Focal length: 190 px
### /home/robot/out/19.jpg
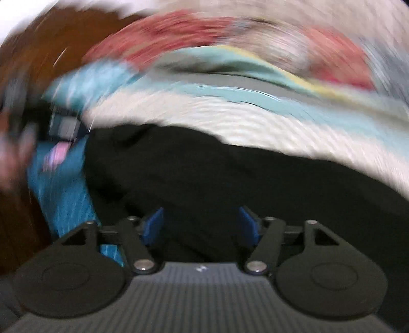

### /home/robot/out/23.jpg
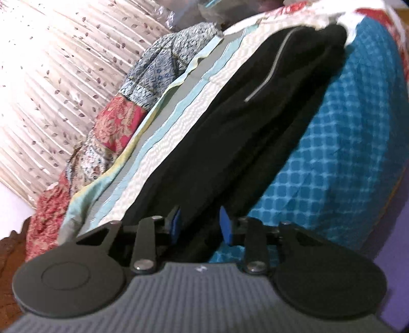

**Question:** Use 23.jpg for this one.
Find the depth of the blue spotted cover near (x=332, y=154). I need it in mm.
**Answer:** around 133 mm

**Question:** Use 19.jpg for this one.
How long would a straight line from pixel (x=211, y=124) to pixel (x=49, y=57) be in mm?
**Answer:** around 1003 mm

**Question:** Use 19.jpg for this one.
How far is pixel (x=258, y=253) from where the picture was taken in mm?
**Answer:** around 63 mm

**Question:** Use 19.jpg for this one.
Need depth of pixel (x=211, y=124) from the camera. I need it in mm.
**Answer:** around 404 mm

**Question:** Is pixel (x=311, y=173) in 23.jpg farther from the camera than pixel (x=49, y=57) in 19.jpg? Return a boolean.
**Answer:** false

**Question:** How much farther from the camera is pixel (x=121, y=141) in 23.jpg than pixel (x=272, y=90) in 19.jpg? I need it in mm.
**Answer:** 231 mm

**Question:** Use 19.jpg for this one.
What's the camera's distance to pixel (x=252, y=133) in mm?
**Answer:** around 364 mm

